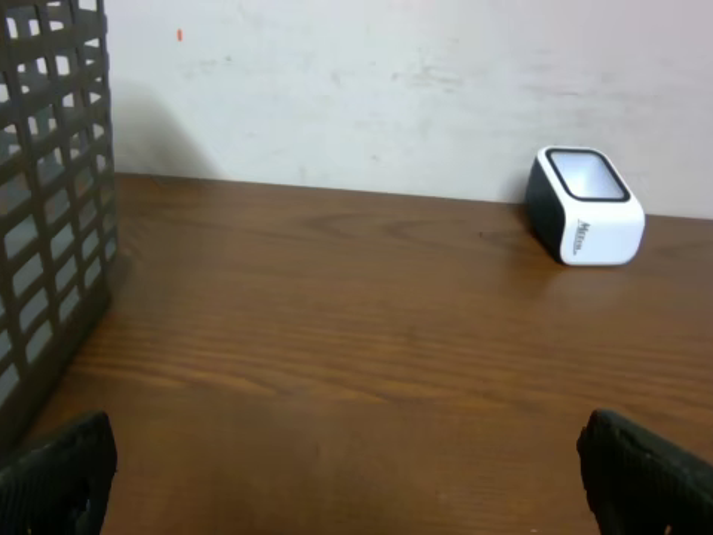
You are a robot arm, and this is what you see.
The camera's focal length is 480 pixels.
What's the as-the-crow-flies distance from point (x=372, y=115) to point (x=588, y=180)? Measure in m. -> 0.251
I need to know: is point (x=372, y=115) over 0.3 meters from the camera? -> yes
Tell me if point (x=334, y=220) is nearer to the camera than 0.23 meters. -> no
What depth does the camera see point (x=409, y=416) at? Measure in m. -> 0.318
Which is at a greater distance from the camera, point (x=355, y=382) or point (x=146, y=91)? -> point (x=146, y=91)
